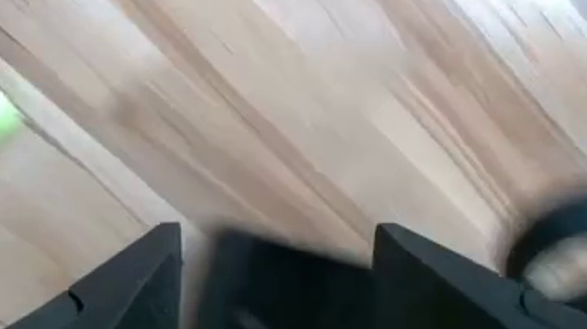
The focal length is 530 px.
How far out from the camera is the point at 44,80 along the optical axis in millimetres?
188

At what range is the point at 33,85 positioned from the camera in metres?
0.19

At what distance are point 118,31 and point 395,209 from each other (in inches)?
5.72

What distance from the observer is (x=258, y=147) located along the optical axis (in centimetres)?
22.4

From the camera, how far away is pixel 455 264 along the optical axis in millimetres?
88

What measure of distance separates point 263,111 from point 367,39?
0.207 feet

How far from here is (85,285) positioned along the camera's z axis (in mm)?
74

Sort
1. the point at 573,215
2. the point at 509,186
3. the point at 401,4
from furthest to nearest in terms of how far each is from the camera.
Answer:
the point at 509,186 → the point at 401,4 → the point at 573,215

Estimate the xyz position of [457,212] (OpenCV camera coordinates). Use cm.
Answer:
(7.8, 2.3, 26.7)

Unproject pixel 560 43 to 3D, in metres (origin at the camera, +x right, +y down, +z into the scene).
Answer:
(0.142, -0.066, 0.301)

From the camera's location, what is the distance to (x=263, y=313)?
21.3 centimetres

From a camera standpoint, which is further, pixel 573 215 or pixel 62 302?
pixel 573 215

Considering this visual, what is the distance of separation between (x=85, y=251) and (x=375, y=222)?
0.13m

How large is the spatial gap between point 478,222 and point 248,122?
0.13m

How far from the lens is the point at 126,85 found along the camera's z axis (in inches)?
7.91

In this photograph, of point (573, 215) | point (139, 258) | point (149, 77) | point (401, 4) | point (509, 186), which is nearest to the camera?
point (139, 258)

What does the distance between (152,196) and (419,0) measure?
15.8 cm

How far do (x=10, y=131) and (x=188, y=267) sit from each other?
3.36 inches

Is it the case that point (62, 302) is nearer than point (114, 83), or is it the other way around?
point (62, 302)

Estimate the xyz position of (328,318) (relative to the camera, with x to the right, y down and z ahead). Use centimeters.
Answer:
(1.4, 6.3, 22.2)

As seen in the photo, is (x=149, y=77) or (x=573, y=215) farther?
(x=149, y=77)

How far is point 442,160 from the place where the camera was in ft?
0.87

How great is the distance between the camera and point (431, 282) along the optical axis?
0.09 metres
